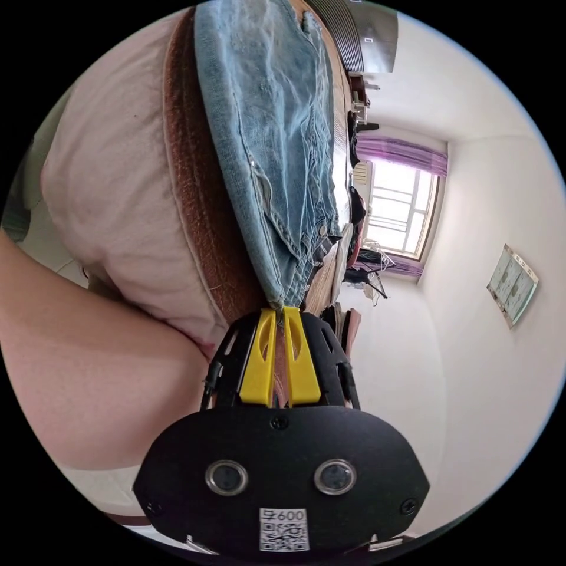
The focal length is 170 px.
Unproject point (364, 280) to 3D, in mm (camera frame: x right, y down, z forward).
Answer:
(1853, -251, 3585)

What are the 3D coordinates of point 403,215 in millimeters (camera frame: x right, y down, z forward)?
(3902, -2455, 4282)

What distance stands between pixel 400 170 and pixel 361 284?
3822mm

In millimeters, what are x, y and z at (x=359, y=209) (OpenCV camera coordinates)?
(782, -839, 1489)

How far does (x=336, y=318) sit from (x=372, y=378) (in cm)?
304.3

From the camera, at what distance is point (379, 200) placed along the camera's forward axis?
171.43 inches

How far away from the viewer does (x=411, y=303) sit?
163.23 inches

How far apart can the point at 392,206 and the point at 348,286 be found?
3.043m

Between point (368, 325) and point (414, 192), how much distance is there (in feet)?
14.360

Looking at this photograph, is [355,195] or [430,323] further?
[430,323]

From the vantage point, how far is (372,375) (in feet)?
9.574

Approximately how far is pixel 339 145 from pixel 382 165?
4862 millimetres

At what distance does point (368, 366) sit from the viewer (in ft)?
10.096

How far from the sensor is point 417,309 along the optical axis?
3975 mm

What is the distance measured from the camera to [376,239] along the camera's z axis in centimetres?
511.6

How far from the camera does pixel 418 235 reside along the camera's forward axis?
437.8cm

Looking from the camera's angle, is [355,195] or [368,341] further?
[368,341]

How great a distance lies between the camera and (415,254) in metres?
4.688

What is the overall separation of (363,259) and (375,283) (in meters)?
0.843

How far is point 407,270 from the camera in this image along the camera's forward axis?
479.4 centimetres
